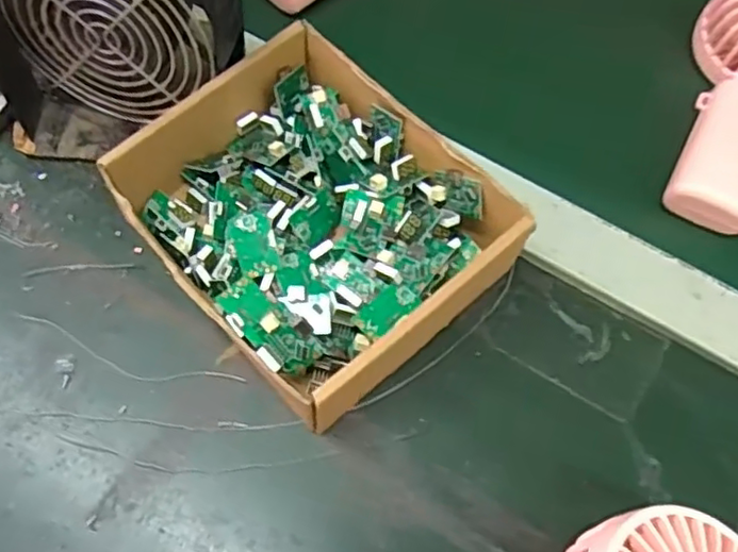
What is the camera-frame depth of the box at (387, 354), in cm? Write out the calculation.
Edges: (206, 84), (432, 338)
Physical size across the view: about 17.0 cm
Apparent size = sqrt((432 - 206)^2 + (338 - 84)^2) = 340 px
Focal length: about 680 px
Depth = focal length * physical size / apparent size = 680 * 17.0 / 340 = 34.0 cm
